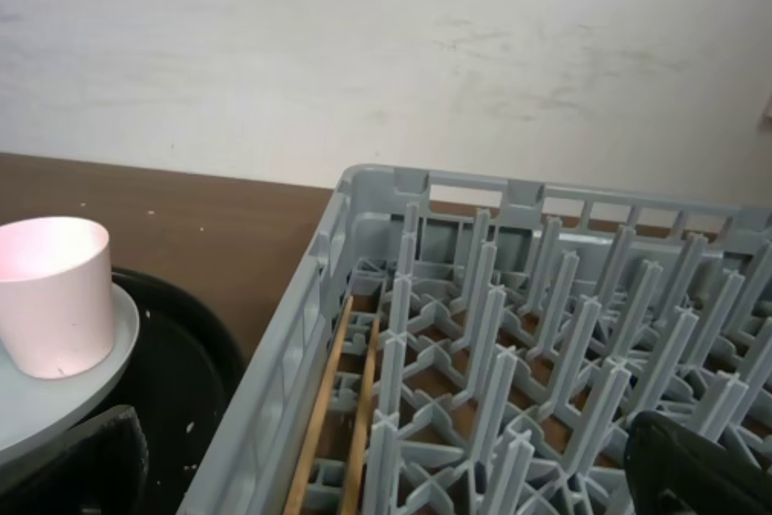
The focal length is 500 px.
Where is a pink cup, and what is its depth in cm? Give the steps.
Position in the image: (34, 263)
Opposite edges: (30, 220), (41, 377)
Span in the image = √((41 - 30)² + (377 - 220)²) = 157 px
Actual span ≈ 10.0 cm
Distance = focal length · actual span / span in the image = 500 · 10.0 / 157 = 31.8 cm
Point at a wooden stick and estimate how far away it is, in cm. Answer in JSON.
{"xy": [298, 485], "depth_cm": 24.8}
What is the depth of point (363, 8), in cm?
53.1
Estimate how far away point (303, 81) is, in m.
0.57
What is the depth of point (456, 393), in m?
0.32
